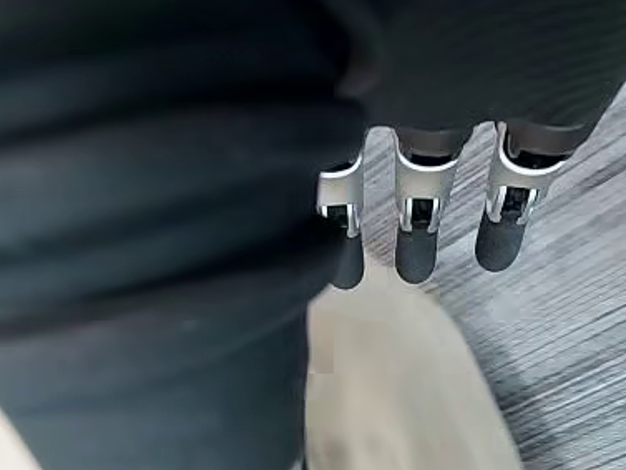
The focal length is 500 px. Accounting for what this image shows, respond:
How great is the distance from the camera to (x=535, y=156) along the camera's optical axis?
12.7 centimetres

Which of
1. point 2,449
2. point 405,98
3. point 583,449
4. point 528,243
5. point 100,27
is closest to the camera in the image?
point 100,27

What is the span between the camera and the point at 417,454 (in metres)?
0.317

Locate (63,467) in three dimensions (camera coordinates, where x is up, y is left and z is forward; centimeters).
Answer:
(-2.8, 3.0, 6.2)

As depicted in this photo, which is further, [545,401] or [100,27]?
[545,401]

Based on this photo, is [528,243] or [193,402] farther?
[528,243]

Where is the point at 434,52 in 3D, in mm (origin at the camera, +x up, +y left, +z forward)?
(24, -16, 70)

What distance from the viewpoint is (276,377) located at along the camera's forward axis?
0.215 ft

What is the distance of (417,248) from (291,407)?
0.391ft

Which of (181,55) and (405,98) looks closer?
(181,55)

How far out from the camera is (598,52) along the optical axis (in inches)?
2.88

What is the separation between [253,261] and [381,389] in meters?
0.303

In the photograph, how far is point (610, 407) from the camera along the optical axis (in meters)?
0.499

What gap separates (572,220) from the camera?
0.581 metres

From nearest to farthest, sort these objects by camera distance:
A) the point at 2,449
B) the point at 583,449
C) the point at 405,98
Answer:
the point at 405,98 → the point at 2,449 → the point at 583,449

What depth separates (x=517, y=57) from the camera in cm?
7.3

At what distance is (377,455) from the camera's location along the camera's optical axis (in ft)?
0.936

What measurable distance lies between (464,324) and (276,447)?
0.593 metres

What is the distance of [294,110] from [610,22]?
45mm

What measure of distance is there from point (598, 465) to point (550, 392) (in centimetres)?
9.2

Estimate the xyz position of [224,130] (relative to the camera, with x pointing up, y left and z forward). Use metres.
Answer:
(0.010, 0.008, 0.052)

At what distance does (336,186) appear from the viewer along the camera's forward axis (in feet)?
0.456

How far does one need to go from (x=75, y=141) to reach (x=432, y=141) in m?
0.103
